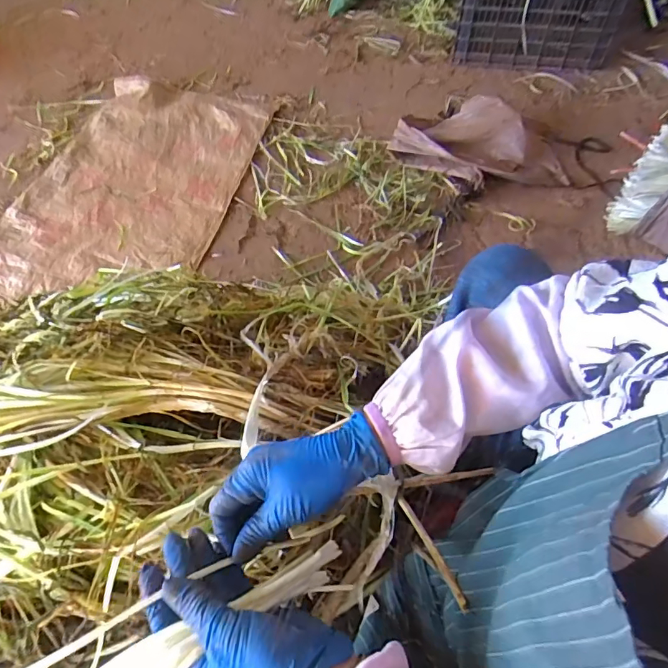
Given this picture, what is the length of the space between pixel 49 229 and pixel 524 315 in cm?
120.6

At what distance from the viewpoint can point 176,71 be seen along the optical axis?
1.59 meters

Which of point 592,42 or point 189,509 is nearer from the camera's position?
point 189,509

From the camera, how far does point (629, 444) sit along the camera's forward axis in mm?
260

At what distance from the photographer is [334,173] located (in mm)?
1250

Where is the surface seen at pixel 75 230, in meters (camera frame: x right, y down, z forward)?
(-0.643, -0.256, 1.160)

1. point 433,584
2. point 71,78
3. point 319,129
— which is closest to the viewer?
point 433,584

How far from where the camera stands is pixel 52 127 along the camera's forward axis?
1405 mm

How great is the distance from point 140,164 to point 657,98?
4.981 feet

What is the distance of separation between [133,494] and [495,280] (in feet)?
1.42

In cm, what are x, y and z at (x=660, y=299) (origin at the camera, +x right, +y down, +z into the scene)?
(19.7, -2.1, 28.1)

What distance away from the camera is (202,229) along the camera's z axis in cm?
115.5

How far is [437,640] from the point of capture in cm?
40.1

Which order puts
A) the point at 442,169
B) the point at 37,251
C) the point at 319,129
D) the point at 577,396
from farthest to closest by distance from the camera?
the point at 319,129, the point at 442,169, the point at 37,251, the point at 577,396

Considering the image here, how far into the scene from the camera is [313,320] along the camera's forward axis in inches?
23.63

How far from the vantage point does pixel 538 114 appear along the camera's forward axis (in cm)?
140.0

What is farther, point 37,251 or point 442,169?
point 442,169

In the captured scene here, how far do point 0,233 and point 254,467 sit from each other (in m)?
1.17

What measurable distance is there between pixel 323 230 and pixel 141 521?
88.6cm

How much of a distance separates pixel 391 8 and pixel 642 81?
99.7 centimetres

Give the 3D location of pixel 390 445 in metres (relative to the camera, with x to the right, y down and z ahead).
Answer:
(0.042, 0.083, 0.347)

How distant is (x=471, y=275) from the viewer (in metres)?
0.55
